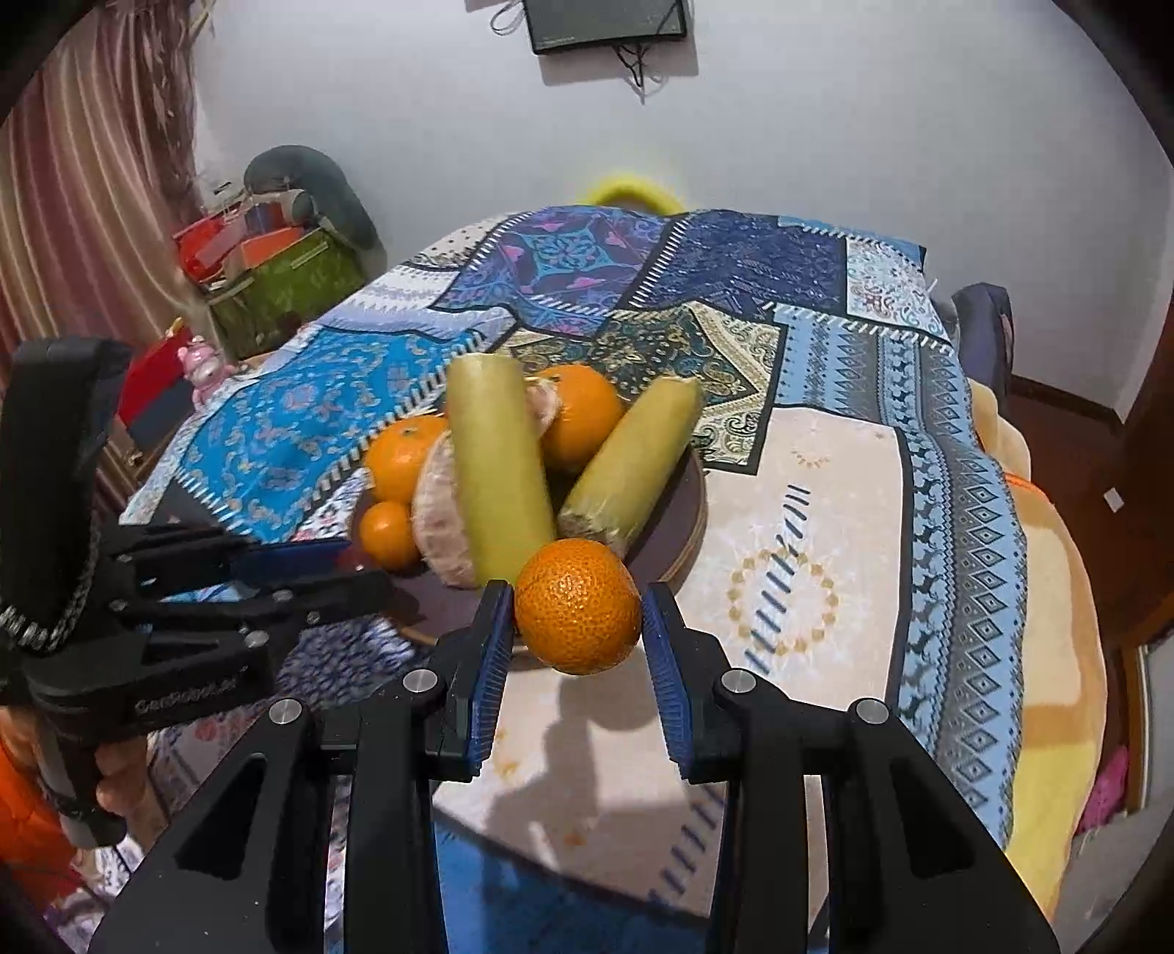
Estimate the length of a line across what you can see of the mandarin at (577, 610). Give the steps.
Physical size ~ 3.5 cm
Opposite edges: (577, 538), (577, 675)
Apparent size = 675 - 538 = 137 px
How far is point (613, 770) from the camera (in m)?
0.15
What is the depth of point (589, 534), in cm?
18.9
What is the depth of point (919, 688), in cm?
14.1
